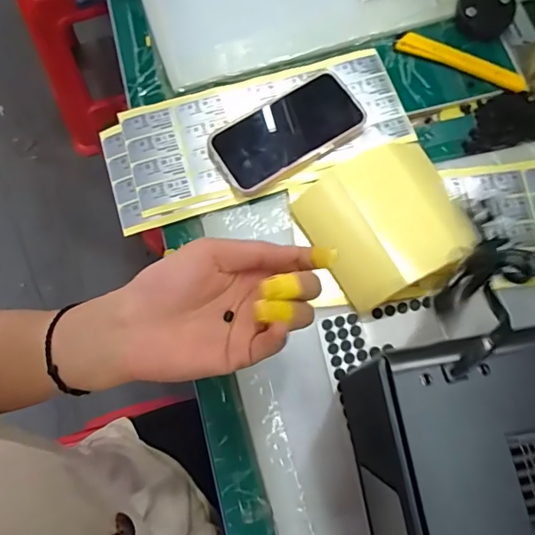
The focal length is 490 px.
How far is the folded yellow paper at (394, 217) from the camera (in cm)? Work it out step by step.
Endpoints: (340, 163), (425, 291)
Real size: about 13.8 cm
Size in the image = sqrt((425 - 340)^2 + (291 - 163)^2) = 154 px
Depth = focal length * real size / size in the image = 490 * 13.8 / 154 = 43.9 cm
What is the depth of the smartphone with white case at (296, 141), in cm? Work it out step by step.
Endpoints: (220, 173), (353, 96)
Real size: about 15.2 cm
Size in the image = sqrt((353 - 220)^2 + (173 - 96)^2) = 154 px
Depth = focal length * real size / size in the image = 490 * 15.2 / 154 = 48.4 cm
